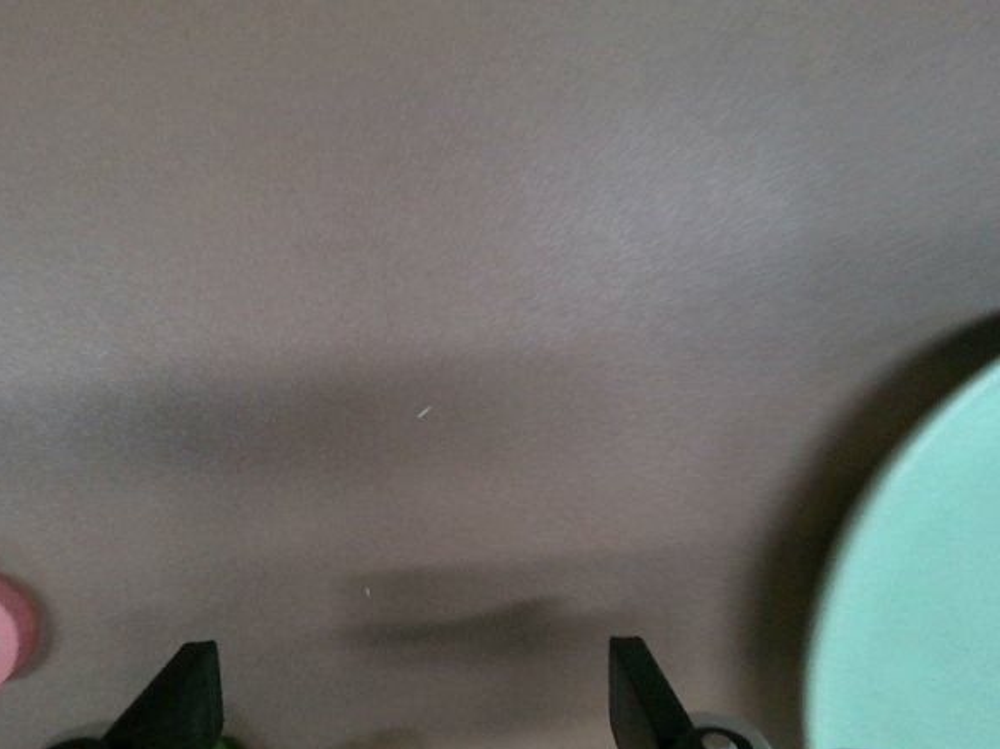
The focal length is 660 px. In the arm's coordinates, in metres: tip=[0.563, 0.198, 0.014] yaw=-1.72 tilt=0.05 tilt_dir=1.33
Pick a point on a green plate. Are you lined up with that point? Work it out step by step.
Green plate: pixel (903, 663)
Where the gripper would land: (423, 617)
Error right in the image ~ 0.130 m
Error up in the image ~ -0.011 m
Image right, in the arm's axes = (cos(yaw), sin(yaw)) = (cos(-1.72), sin(-1.72)) = (-0.149, -0.989)
Image up, in the arm's axes = (-sin(yaw), cos(yaw)) = (0.989, -0.149)
Move = error right * image right + error up * image up = 0.130 * (-0.149, -0.989) + (-0.011) * (0.989, -0.149) = (-0.030, -0.127) m
Target = tip + move = (0.563, 0.198) + (-0.030, -0.127) = (0.533, 0.071) m
Length of the move = sqrt((-0.030)**2 + (-0.127)**2) = 0.130 m
Lined up (within 0.02 m)? 0.130 >= 0.02, so no
